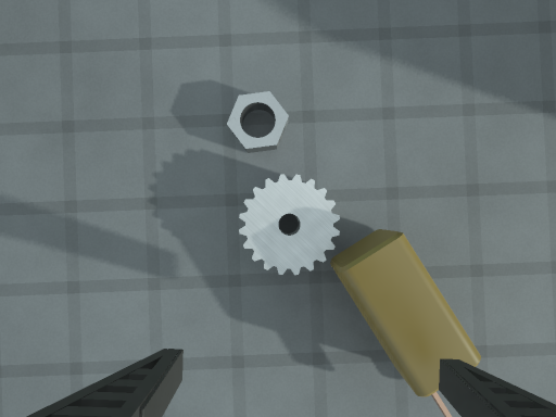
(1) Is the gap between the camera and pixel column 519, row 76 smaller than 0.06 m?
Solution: Nope
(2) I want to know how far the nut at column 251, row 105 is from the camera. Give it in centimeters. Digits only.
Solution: 14.8
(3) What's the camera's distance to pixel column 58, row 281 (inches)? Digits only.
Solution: 6.1
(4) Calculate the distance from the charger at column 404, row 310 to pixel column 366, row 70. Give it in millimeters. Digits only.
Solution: 89
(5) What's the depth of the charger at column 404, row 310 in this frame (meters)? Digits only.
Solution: 0.124
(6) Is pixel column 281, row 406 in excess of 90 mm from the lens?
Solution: Yep
